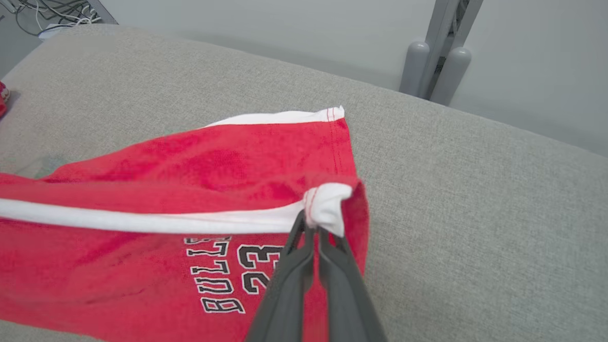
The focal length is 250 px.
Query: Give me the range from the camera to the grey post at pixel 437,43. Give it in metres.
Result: ~0.451 m
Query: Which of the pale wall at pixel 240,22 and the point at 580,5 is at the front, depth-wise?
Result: the point at 580,5
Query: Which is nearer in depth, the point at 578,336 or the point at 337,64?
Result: the point at 578,336
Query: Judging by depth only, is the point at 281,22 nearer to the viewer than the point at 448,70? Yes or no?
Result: no
